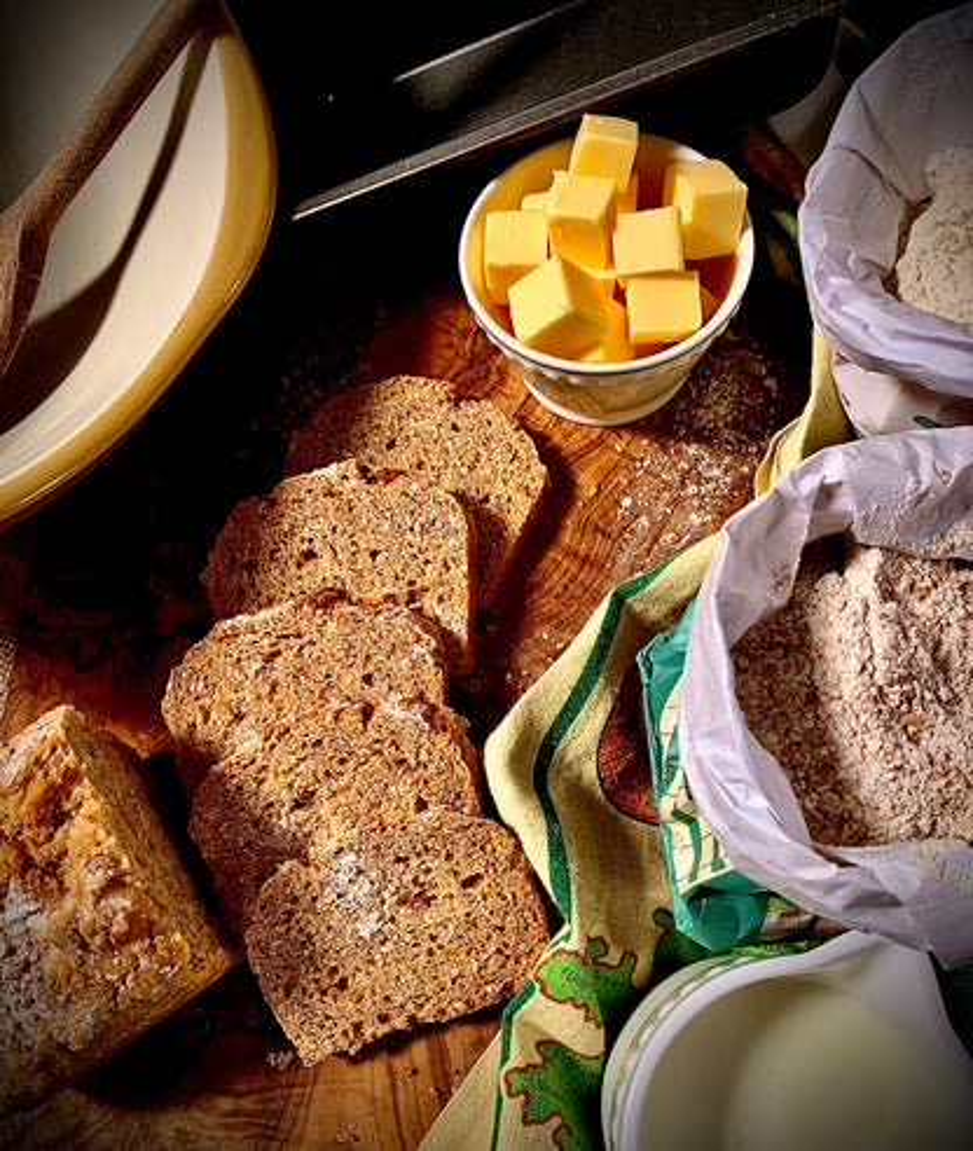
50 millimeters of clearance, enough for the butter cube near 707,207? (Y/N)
Y
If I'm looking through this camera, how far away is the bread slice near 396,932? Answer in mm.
~491 millimeters
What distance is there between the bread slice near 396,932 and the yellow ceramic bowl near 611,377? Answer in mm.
~185 millimeters
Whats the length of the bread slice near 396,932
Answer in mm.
~90 millimeters
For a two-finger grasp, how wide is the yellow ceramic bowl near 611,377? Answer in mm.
~92 millimeters
